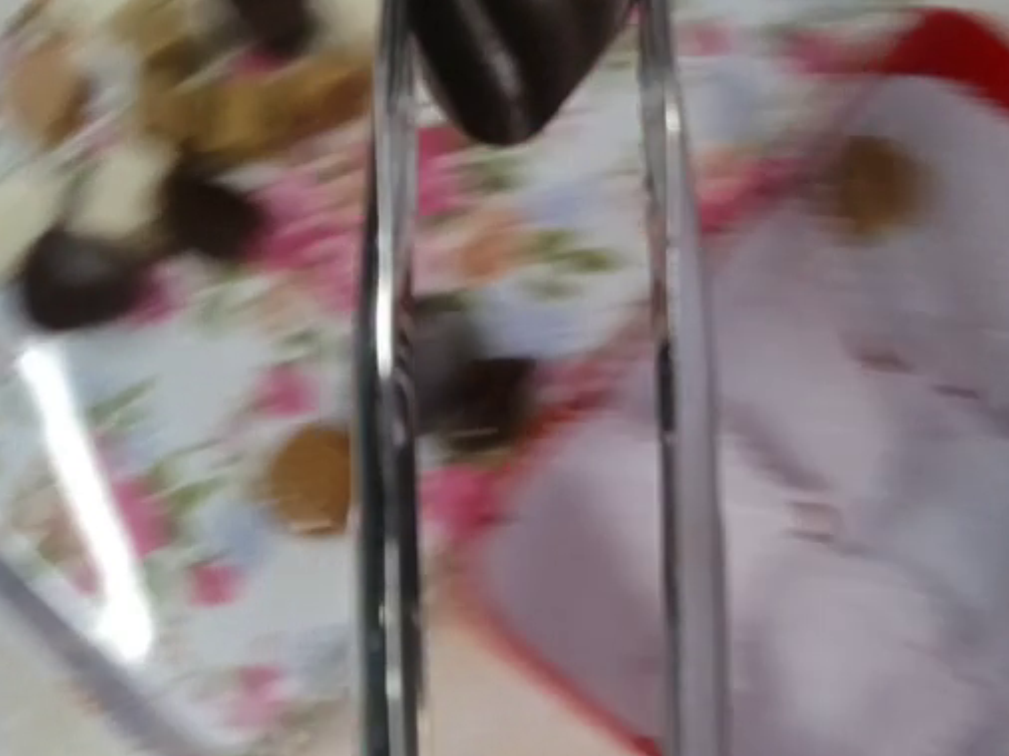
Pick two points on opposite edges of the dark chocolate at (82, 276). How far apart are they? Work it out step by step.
Real size ≈ 2.6 cm
Edges: (67, 329), (94, 239)
Size in pixels = √((94 - 67)² + (329 - 239)²) = 94 px
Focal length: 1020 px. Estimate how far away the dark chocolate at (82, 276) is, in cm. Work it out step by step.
Depth = focal length · real size / size in pixels = 1020 · 2.6 / 94 = 28.2 cm
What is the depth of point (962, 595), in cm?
23.8
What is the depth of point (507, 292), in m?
0.27
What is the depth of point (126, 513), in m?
0.27
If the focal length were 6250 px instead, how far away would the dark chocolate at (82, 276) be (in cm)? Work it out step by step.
Depth = focal length · real size / size in pixels = 6250 · 2.6 / 94 = 172.9 cm
